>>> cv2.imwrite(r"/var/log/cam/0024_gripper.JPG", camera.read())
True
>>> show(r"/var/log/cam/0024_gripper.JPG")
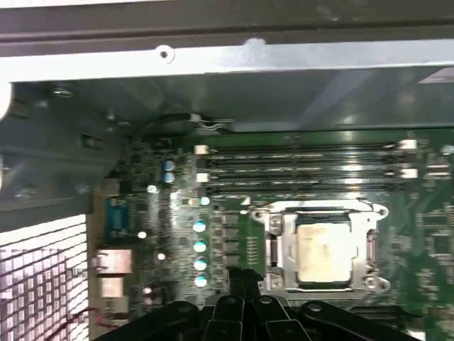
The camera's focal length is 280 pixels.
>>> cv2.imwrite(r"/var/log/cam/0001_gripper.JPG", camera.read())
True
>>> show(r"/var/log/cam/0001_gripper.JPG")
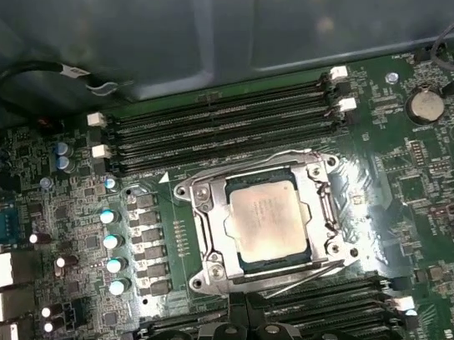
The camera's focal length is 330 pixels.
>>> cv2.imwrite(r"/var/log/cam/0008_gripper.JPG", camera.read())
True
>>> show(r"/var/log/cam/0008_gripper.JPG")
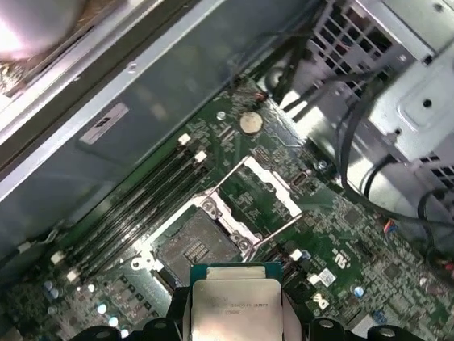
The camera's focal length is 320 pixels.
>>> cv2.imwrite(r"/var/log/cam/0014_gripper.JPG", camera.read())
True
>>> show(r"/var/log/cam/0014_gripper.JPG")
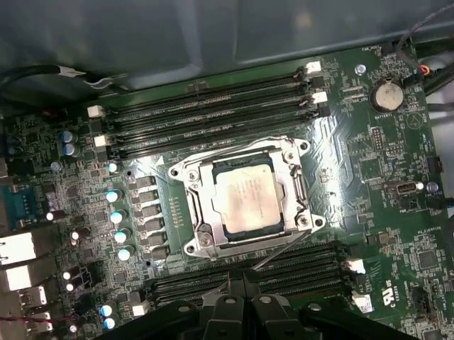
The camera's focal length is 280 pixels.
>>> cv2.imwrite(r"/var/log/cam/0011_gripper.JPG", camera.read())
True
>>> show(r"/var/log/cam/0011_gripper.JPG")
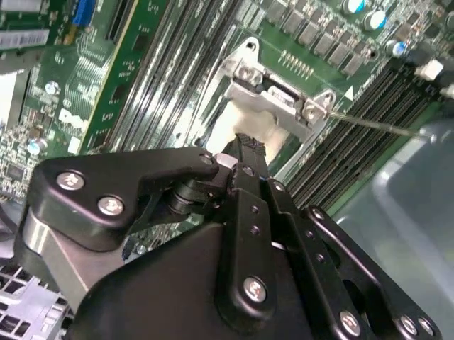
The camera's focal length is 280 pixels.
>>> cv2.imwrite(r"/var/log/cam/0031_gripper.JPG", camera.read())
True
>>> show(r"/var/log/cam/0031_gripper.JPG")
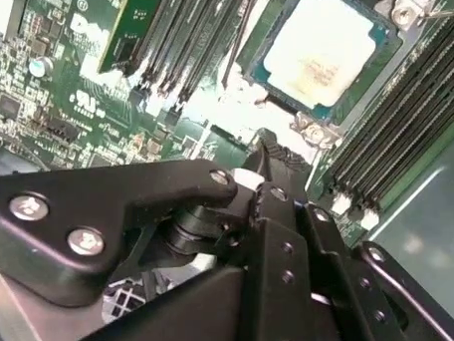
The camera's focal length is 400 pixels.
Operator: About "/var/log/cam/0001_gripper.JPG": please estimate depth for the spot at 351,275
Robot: about 192 mm
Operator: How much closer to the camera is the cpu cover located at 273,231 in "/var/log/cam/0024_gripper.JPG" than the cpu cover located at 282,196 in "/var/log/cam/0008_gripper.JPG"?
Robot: 71 mm
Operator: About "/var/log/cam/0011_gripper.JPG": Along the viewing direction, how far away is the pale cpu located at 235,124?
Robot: about 172 mm
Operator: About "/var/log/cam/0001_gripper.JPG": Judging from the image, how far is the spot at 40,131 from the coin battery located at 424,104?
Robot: about 243 mm
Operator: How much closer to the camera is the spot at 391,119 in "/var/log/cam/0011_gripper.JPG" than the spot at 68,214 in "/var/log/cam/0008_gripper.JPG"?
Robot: 86 mm
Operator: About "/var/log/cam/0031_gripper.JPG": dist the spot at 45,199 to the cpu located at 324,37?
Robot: about 153 mm
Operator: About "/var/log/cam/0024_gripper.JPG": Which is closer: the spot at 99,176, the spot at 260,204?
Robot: the spot at 99,176
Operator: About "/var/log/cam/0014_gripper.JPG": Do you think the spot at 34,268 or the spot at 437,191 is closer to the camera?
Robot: the spot at 34,268
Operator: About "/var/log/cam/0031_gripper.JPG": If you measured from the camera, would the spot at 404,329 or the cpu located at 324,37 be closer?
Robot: the spot at 404,329
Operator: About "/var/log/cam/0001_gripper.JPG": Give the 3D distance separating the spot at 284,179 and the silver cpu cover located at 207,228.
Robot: about 54 mm
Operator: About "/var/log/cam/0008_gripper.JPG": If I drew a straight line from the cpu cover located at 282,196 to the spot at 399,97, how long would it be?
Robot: about 119 mm
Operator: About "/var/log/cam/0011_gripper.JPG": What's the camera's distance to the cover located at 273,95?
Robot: about 159 mm
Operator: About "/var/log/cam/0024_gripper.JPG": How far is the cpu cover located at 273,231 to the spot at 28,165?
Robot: about 162 mm
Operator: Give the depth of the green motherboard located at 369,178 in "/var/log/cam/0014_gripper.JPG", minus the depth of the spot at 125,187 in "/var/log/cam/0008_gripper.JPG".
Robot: -82 mm
